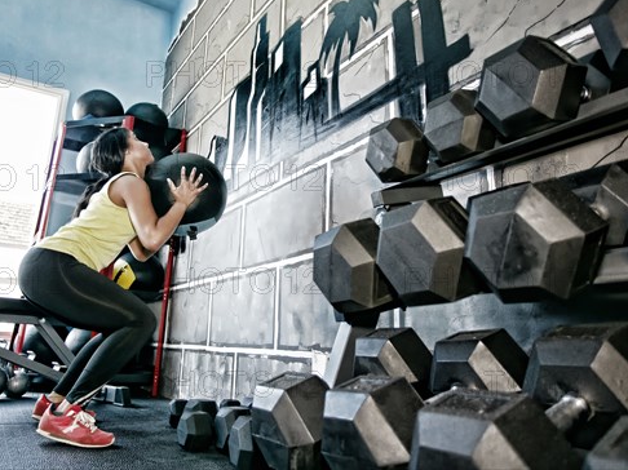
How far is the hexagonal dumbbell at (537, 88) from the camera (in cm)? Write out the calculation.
Edge pixels: (478, 87), (583, 87)
Physical size ≈ 13.6 cm
Size in pixels = 583 − 478 = 105 px
Focal length ≈ 470 px
Distance from the camera = focal length × physical size ÷ size in pixels = 470 × 13.6 ÷ 105 = 60.9 cm
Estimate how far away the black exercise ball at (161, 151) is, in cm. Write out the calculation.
Edge pixels: (150, 151), (171, 151)
Physical size ≈ 12.8 cm
Size in pixels = 171 − 150 = 21 px
Distance from the camera = focal length × physical size ÷ size in pixels = 470 × 12.8 ÷ 21 = 286.5 cm
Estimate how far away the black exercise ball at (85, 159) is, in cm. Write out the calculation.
Edge pixels: (89, 142), (84, 173)
Physical size ≈ 18.5 cm
Size in pixels = √((89 − 84)² + (173 − 142)²) = 31 px
Distance from the camera = focal length × physical size ÷ size in pixels = 470 × 18.5 ÷ 31 = 280.5 cm
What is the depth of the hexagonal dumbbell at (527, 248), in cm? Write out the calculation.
Edge pixels: (465, 239), (605, 239)
Physical size ≈ 15.6 cm
Size in pixels = 605 − 465 = 140 px
Distance from the camera = focal length × physical size ÷ size in pixels = 470 × 15.6 ÷ 140 = 52.4 cm
